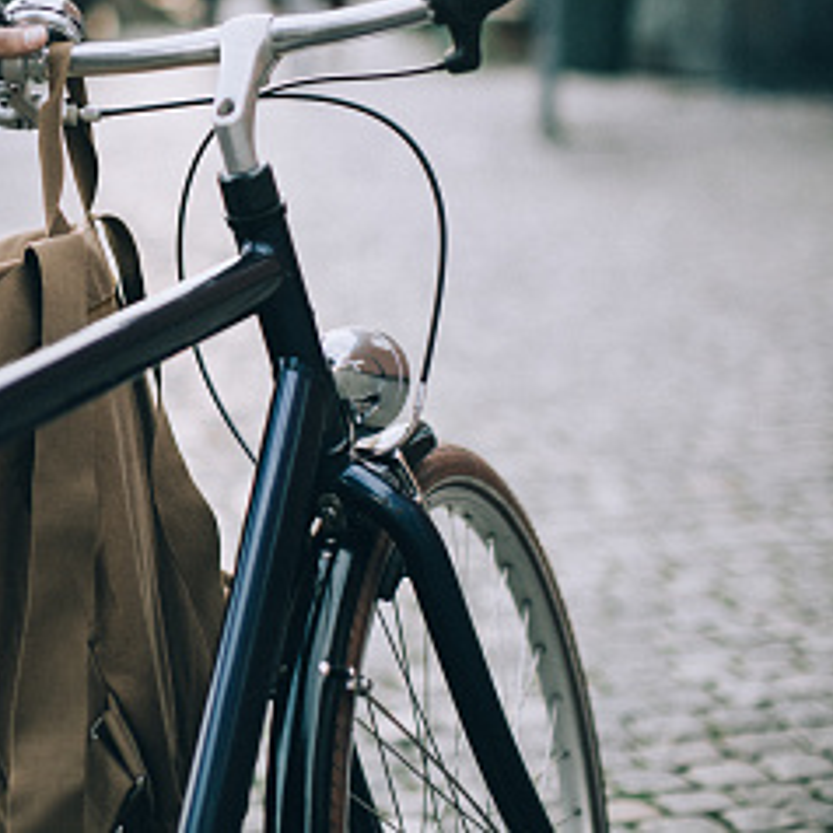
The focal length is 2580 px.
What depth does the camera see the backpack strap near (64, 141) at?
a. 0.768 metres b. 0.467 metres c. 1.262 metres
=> c
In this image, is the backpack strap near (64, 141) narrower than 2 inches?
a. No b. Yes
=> b
